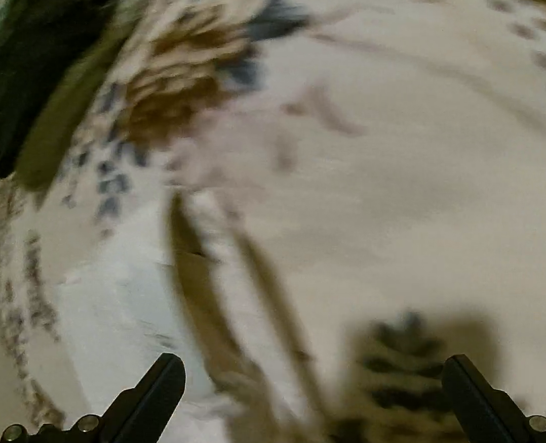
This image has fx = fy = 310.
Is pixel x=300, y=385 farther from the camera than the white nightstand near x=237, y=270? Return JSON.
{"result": null}
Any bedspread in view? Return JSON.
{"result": true}
